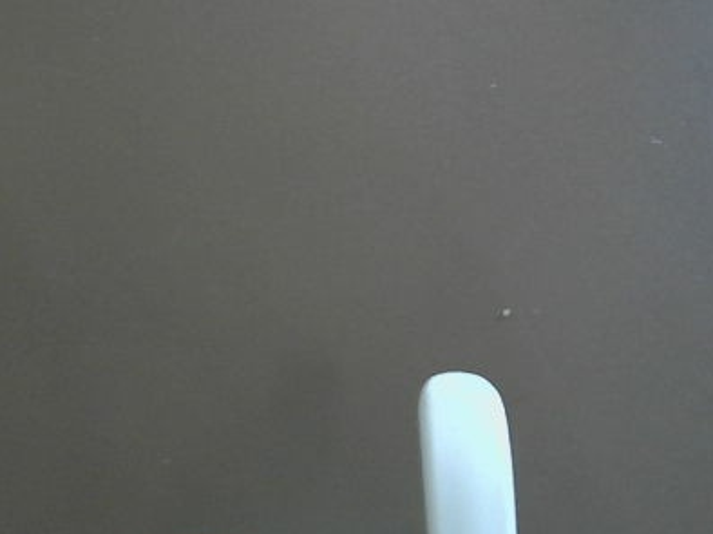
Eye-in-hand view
- how far away is the spot at pixel (697, 227) from the camera in this shot
[A] 26.3 centimetres
[B] 46.1 centimetres
- [A]
- Tell me how far into the scene the spot at pixel (78, 301) sits, measured from the camera.
[A] 13.6 centimetres
[B] 27.1 centimetres
- [B]
- Tell me how far into the scene the spot at pixel (315, 89) sits, measured from the camera.
[A] 28.5 centimetres
[B] 59.8 centimetres
- [A]
- How far off is the spot at pixel (462, 162) from whoever took this picture?
[A] 17.9 centimetres
[B] 27.4 centimetres
[C] 11.7 centimetres
- [B]
